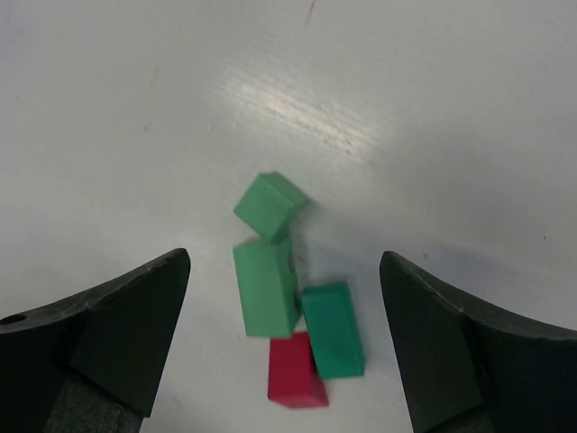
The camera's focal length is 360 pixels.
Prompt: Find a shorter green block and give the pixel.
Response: (332, 329)

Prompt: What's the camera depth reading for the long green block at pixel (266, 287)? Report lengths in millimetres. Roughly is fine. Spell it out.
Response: two hundred twelve millimetres

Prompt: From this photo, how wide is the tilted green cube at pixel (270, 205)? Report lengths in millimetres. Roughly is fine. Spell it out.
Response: thirty millimetres

